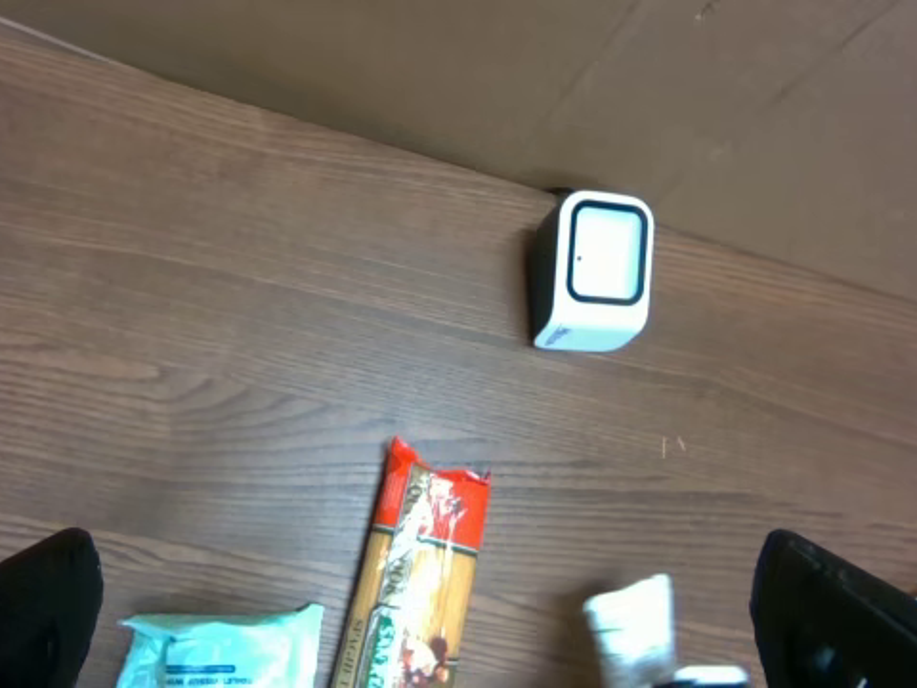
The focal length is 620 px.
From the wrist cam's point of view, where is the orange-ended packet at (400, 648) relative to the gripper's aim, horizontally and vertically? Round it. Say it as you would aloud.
Left by one centimetre, down by thirty centimetres.
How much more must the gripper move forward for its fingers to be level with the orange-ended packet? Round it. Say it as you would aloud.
Twenty-two centimetres.
